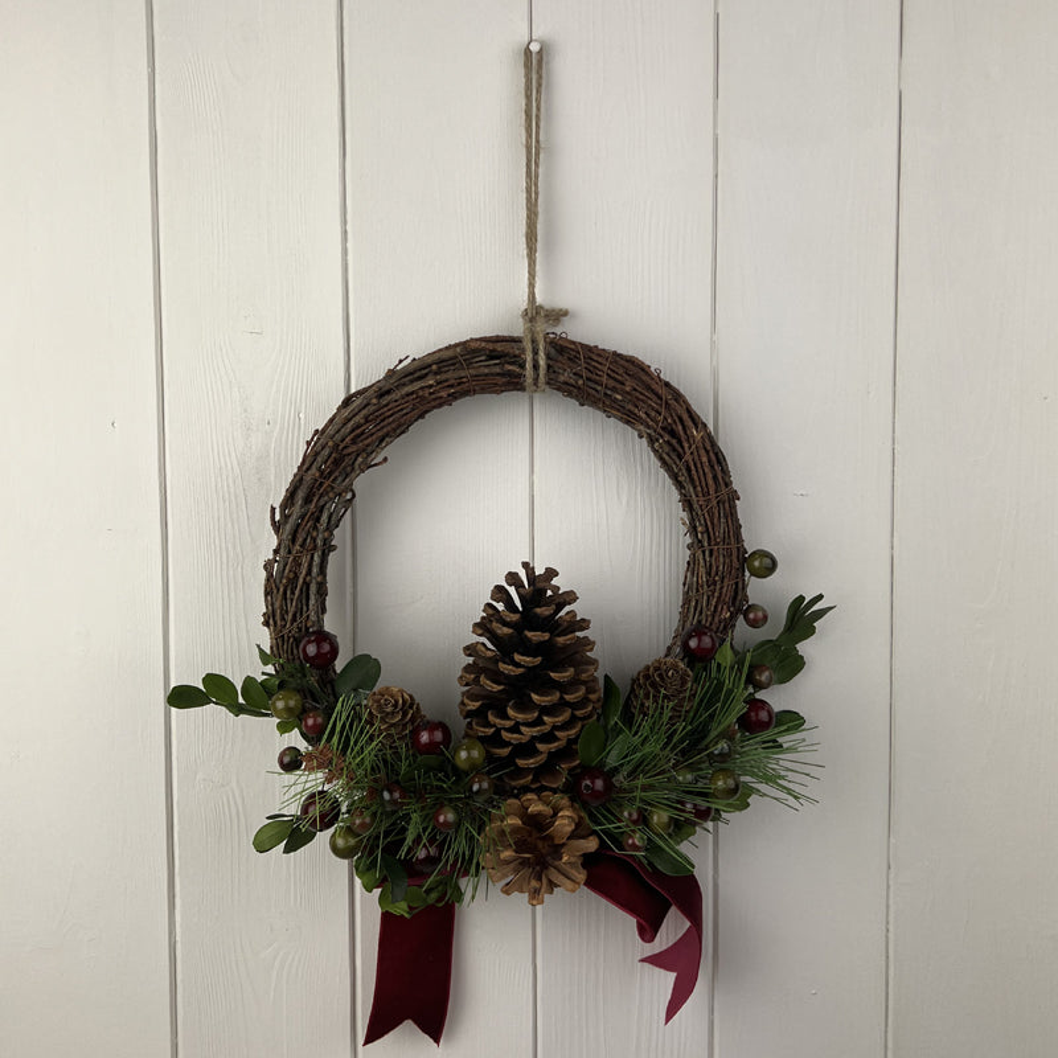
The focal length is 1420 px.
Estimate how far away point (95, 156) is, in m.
0.913
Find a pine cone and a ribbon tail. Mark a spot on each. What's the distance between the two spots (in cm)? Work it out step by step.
Pine cone: pixel (530, 681), depth ~ 85.7 cm
Ribbon tail: pixel (685, 943), depth ~ 89.1 cm
Gap in the image plane ~ 19.4 cm
Depth gap = 89.1 - 85.7 = 3.4 cm
Distance = sqrt(gap in the image plane**2 + depth gap**2) = sqrt(19.4**2 + 3.4**2) = 19.7 cm
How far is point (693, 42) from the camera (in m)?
0.914
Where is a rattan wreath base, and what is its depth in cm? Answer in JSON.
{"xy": [505, 374], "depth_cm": 87.9}
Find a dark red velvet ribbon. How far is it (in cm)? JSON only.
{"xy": [435, 931], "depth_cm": 90.3}
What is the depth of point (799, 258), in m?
0.927
